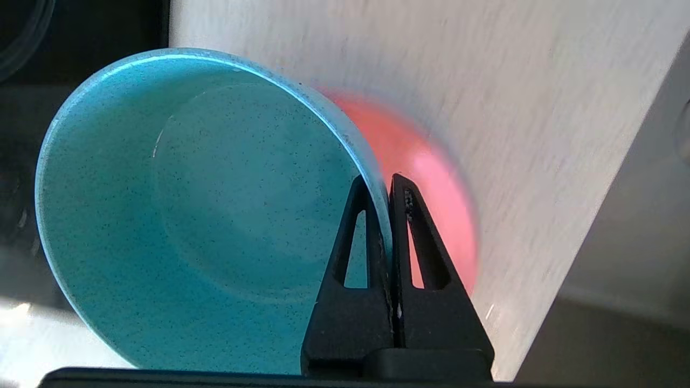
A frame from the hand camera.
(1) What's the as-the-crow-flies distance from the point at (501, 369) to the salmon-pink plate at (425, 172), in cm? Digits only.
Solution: 18.0
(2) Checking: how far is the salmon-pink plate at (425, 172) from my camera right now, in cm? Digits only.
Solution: 23.0
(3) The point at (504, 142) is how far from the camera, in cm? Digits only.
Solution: 22.8
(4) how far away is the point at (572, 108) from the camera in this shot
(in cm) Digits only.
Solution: 22.1
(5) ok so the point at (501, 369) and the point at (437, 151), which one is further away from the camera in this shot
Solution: point at (501, 369)
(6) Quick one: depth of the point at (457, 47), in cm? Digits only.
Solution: 21.2
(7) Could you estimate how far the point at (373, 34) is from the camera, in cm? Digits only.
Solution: 21.1
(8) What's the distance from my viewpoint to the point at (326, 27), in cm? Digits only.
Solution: 21.0
